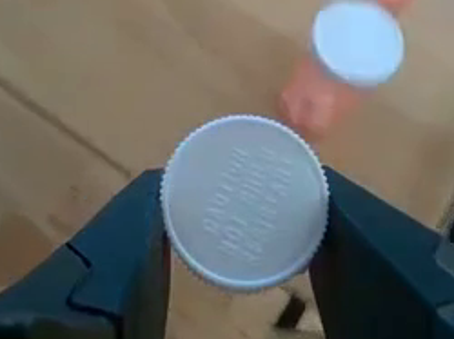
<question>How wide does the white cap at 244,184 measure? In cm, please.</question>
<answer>Maybe 2.5 cm.</answer>
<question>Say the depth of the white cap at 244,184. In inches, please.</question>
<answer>It's roughly 3.4 in from the lens.</answer>
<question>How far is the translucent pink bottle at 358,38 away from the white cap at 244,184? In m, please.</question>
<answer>Best guess: 0.095 m.</answer>
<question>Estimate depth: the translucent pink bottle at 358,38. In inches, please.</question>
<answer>About 6.6 in.</answer>
